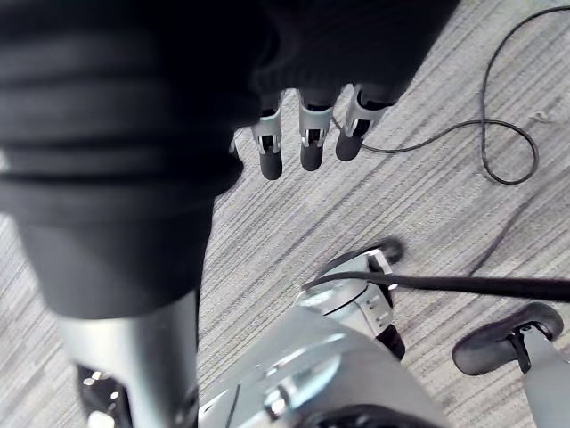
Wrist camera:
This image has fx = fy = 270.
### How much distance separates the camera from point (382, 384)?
Approximately 146 mm

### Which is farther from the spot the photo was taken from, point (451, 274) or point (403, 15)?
Point (451, 274)

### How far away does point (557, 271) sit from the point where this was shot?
Approximately 467 mm

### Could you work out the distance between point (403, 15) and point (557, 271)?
Approximately 633 mm

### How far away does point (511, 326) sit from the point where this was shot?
Approximately 475 mm

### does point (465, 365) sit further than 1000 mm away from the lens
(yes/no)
No

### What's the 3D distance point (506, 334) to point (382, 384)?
Approximately 492 mm

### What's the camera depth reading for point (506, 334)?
Approximately 475 mm

